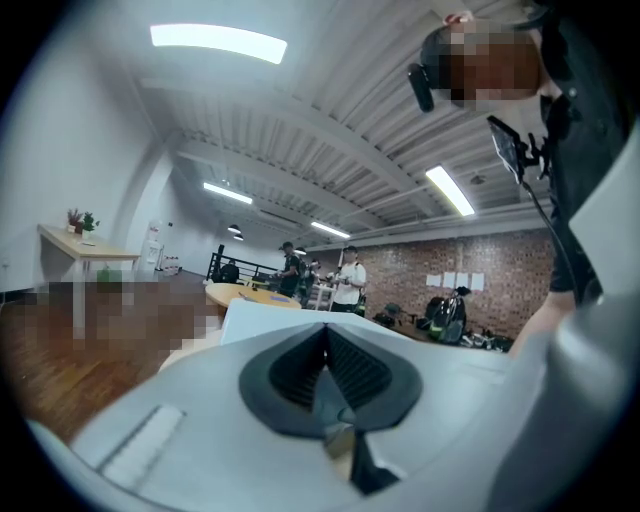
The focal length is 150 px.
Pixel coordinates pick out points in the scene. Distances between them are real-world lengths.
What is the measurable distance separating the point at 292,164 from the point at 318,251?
11.172 feet

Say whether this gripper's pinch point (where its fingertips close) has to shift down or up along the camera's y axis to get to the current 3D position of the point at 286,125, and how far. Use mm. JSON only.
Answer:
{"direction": "up", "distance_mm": 1731}

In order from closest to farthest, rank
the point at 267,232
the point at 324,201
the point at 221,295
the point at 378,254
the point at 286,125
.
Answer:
the point at 221,295 < the point at 286,125 < the point at 324,201 < the point at 378,254 < the point at 267,232

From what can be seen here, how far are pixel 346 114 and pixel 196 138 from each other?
267.9 centimetres

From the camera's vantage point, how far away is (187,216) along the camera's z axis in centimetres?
339.9

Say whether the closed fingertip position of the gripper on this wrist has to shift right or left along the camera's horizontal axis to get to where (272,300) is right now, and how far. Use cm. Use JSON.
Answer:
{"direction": "left", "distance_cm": 47.8}

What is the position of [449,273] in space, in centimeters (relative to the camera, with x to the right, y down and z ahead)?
(243.5, 46.4, 229.4)

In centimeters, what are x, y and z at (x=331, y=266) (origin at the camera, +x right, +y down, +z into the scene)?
(39.3, 58.9, 499.1)

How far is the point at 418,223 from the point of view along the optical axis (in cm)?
267.8

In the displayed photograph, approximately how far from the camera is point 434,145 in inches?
54.50

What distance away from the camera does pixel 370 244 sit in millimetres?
4365

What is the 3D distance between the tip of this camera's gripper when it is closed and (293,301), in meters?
1.623

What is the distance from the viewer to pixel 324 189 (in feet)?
10.097

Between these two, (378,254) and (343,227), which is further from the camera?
(343,227)

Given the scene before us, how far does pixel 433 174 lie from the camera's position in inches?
48.73

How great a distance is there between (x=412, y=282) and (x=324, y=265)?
291.9 cm

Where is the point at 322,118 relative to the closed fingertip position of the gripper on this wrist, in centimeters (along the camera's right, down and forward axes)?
(2.3, -154.2, 128.7)

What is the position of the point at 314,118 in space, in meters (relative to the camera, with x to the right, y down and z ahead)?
(-0.058, -1.438, 1.350)

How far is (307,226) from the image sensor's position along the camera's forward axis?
4912 millimetres

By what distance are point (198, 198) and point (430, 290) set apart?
6.421 meters

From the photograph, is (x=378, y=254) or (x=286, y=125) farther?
(x=378, y=254)

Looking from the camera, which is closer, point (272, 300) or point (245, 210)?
point (272, 300)

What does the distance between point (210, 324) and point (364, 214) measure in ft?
12.296

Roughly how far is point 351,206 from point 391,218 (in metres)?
1.176

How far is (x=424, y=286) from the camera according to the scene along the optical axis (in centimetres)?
267.2

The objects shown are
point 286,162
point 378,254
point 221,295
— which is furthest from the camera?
point 378,254

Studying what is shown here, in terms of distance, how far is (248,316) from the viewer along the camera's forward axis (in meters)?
0.287
